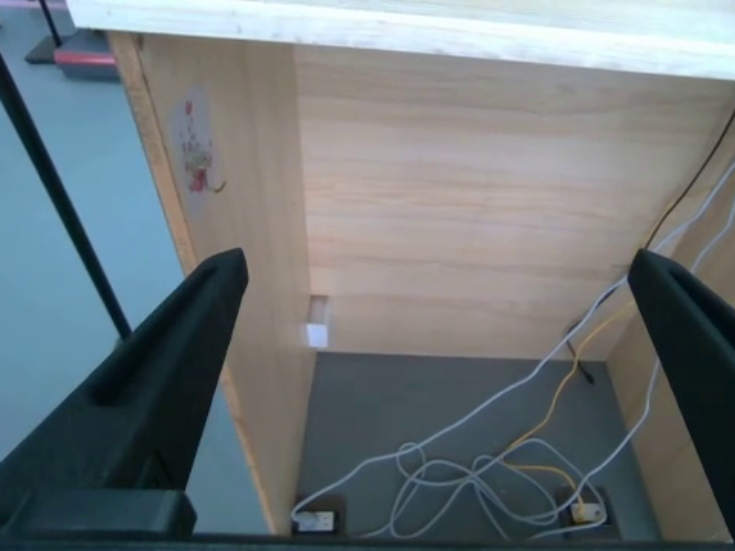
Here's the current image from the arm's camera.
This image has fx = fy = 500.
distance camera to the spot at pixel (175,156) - 33.7 centimetres.
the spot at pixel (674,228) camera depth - 97.8 centimetres.
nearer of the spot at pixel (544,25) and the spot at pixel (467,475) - The spot at pixel (544,25).
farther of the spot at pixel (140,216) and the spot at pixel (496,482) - The spot at pixel (140,216).
